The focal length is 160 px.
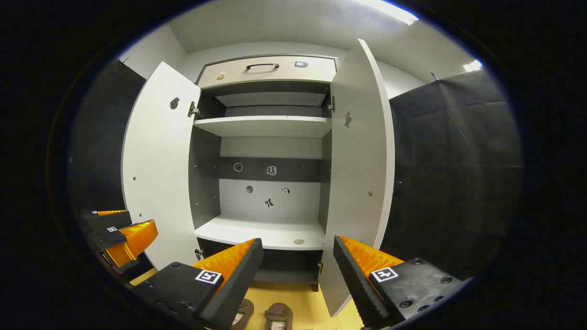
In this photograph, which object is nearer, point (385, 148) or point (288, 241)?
point (385, 148)

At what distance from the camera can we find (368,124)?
0.728 feet

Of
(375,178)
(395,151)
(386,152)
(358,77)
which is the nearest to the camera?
(386,152)

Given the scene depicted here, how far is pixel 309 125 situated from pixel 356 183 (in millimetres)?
311

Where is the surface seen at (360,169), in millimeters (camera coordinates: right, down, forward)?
(118, 8, 253)

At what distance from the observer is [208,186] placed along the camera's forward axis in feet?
1.94

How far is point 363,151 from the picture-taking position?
0.802 ft

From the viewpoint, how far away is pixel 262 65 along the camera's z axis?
1.412 feet

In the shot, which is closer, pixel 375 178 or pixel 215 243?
pixel 375 178

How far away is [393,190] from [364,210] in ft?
3.39

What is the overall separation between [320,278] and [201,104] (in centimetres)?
83.9

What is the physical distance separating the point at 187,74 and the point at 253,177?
1486mm

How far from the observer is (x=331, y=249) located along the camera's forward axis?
1.145ft

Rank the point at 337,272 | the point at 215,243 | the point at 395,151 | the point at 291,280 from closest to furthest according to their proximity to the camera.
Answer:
the point at 337,272
the point at 291,280
the point at 215,243
the point at 395,151

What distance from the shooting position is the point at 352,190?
278 millimetres

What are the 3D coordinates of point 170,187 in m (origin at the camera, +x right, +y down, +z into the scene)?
(-0.346, 0.066, 0.325)

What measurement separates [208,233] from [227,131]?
1.549 ft

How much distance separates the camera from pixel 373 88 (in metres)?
0.19

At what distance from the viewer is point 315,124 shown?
1.613ft

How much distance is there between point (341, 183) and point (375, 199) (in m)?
0.15

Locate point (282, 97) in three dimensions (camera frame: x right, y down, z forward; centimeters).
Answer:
(-4.8, -32.3, 58.7)

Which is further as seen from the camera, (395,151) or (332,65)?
(395,151)

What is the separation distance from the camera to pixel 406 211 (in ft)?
2.71
